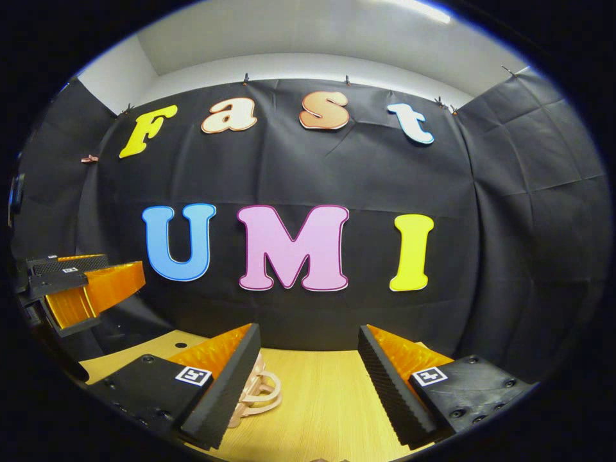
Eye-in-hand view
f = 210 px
the spot at pixel (444, 252) camera distance = 661 mm.
distance from camera to the spot at pixel (383, 327) = 642 mm.
camera depth of the spot at pixel (188, 206) = 621 mm.
the spot at pixel (233, 205) camera distance = 635 mm.
line length the spot at pixel (323, 256) to the spot at pixel (398, 255) = 263 mm.
